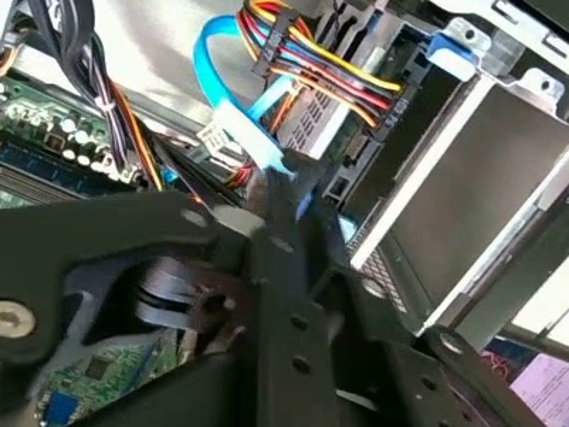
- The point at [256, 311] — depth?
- The point at [256, 311] sits about 9.3 cm away.
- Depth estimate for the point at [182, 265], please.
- 10.4 cm from the camera.
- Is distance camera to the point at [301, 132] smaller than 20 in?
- yes
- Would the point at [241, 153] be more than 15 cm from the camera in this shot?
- yes
